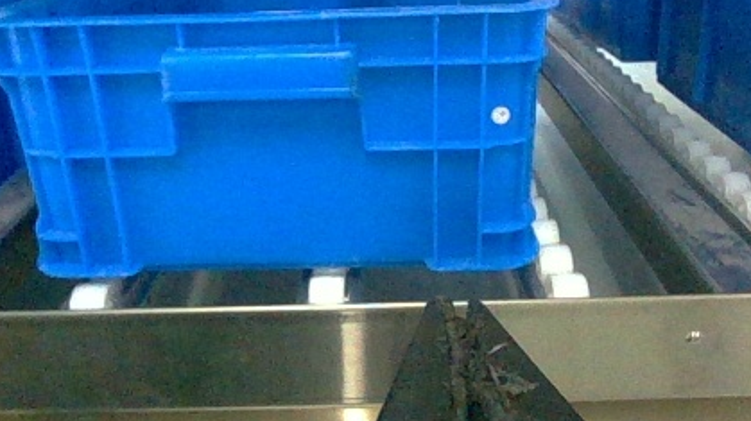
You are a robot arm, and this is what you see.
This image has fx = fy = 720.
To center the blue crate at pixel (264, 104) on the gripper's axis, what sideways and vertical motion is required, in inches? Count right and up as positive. (-3.0, -3.9)
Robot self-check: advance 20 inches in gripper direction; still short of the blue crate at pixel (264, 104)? No
